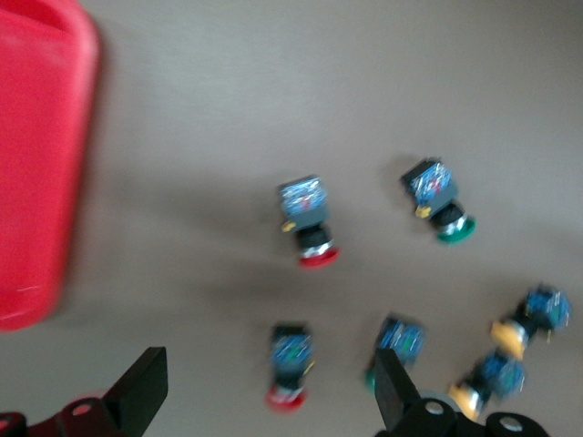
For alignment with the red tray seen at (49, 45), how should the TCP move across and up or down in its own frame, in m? The alignment correction needed for the red tray seen at (49, 45) in the gripper's own frame is 0.173 m to the left and 0.185 m up.
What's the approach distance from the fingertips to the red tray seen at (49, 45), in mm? Ignoring sideways offset, the red tray seen at (49, 45) is ahead of the fingertips along the tool axis by 115 mm.
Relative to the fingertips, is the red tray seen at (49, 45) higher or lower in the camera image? In the camera image, the red tray seen at (49, 45) appears higher than the fingertips.
